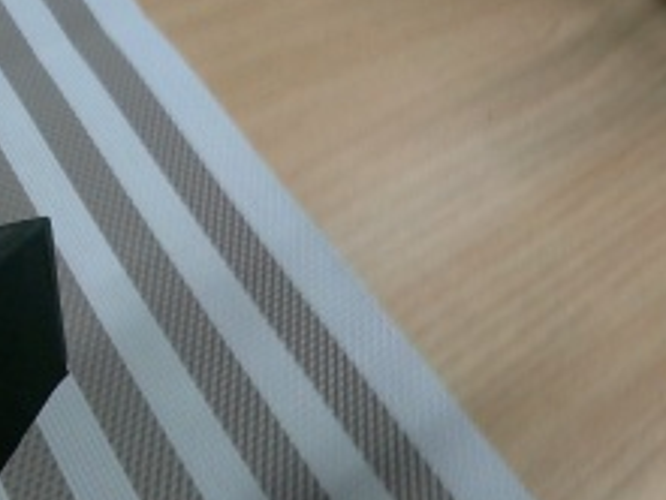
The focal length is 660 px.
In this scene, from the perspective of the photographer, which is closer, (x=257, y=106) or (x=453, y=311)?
(x=453, y=311)

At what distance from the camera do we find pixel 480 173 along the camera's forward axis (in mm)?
193

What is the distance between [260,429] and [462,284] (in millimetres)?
64

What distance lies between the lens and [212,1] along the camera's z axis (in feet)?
0.71

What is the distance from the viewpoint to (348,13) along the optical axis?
0.22m

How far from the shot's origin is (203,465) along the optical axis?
146 millimetres

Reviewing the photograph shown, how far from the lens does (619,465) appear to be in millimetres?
155

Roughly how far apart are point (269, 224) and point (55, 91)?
0.259 feet

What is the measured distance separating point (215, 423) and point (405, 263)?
0.209 feet

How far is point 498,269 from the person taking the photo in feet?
0.58

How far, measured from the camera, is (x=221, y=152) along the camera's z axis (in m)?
0.19

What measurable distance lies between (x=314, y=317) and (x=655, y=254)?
0.10 metres

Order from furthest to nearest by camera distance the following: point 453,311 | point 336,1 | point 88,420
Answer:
point 336,1, point 453,311, point 88,420

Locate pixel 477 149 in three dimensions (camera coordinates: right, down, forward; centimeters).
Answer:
(4.3, -3.0, 19.7)

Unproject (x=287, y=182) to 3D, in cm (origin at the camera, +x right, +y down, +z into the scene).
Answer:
(-1.3, -1.9, 18.5)

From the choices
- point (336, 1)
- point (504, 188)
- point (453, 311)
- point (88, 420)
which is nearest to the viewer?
point (88, 420)

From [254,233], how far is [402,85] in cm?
7.2

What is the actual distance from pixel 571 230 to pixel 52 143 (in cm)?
14.9

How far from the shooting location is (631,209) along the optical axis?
0.19 meters

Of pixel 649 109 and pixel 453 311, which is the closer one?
pixel 453 311

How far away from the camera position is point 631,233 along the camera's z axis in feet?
0.61

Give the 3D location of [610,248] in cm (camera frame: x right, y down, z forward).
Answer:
(7.7, -0.1, 18.4)

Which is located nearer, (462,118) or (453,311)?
(453,311)
